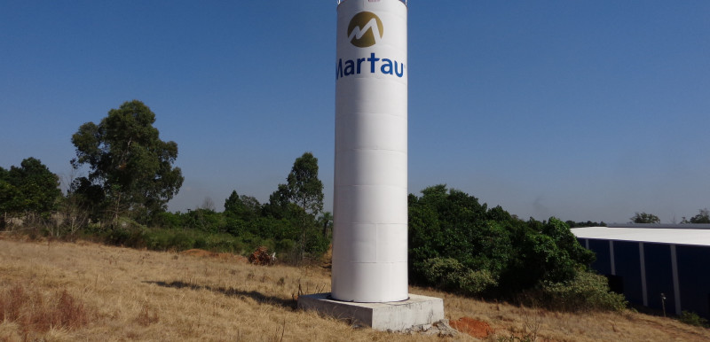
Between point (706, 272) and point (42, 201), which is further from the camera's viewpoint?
point (42, 201)

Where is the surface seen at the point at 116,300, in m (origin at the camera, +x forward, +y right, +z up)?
(13.01, -6.89, -3.76)

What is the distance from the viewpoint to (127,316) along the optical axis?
11.3m

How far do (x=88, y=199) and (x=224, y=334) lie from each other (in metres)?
43.5

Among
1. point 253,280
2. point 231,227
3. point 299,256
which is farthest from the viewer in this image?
point 231,227

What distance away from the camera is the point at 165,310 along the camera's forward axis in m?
12.5

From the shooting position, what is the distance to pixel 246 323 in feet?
38.5

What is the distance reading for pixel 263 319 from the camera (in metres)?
12.5

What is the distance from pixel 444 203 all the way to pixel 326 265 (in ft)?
41.6

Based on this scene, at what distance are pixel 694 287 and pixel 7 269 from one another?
108 feet

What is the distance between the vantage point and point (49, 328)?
31.7 feet

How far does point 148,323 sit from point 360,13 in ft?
36.1

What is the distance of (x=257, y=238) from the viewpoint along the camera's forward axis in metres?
44.5

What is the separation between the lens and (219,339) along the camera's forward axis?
9953mm

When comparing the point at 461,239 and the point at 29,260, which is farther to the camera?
the point at 461,239

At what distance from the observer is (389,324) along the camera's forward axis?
41.5ft

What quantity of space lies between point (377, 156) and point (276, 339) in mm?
6273

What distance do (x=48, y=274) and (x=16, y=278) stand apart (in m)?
1.12

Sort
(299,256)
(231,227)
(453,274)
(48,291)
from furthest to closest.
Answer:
(231,227)
(299,256)
(453,274)
(48,291)

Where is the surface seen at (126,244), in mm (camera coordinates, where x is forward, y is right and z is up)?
(40562, -20603, -6601)

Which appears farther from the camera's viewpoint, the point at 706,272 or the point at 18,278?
the point at 706,272

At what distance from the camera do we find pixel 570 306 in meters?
22.7

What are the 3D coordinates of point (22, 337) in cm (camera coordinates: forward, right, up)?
(881, -651, -326)
